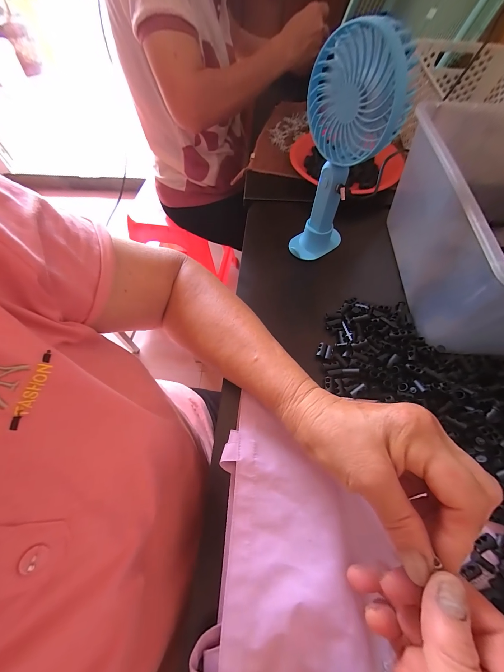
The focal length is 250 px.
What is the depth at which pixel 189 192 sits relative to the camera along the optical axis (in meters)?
0.71

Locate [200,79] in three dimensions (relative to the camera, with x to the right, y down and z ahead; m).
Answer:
(-0.095, -0.471, 0.467)

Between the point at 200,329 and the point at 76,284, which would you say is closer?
the point at 76,284

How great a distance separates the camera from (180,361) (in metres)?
1.12

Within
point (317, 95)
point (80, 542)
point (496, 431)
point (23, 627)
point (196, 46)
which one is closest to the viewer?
point (23, 627)

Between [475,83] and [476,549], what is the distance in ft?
2.85

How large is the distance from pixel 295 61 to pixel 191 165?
0.35m

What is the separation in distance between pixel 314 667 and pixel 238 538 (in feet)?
0.29

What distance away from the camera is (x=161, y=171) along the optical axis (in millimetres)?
707

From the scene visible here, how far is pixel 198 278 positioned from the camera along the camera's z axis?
282mm

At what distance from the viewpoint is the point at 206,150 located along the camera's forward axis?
0.67 m

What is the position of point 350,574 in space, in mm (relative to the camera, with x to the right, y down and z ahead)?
(71, 170, 182)

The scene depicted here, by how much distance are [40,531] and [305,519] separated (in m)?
0.18

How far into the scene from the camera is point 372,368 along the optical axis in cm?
28.1

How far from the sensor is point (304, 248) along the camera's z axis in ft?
1.27

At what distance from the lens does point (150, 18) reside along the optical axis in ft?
1.41

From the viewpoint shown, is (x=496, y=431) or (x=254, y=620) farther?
(x=496, y=431)

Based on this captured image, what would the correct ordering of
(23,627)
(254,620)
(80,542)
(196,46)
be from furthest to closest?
(196,46)
(254,620)
(80,542)
(23,627)

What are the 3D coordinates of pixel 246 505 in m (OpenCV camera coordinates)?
(-0.005, 0.146, 0.219)

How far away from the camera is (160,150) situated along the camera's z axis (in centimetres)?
65.5

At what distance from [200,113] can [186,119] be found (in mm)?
39

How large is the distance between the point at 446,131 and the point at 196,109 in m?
0.47

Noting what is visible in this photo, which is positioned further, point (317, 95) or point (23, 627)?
point (317, 95)
